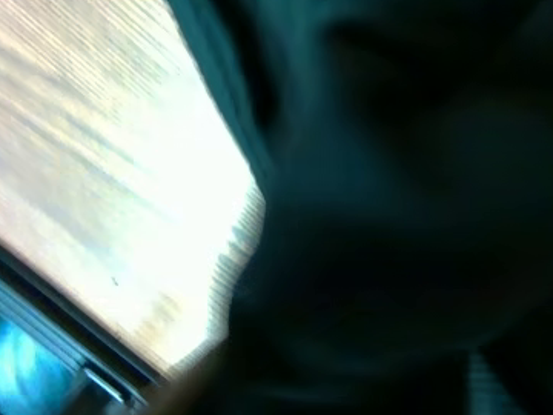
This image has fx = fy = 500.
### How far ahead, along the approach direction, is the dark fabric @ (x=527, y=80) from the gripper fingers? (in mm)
51

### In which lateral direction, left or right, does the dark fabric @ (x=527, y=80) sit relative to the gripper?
right

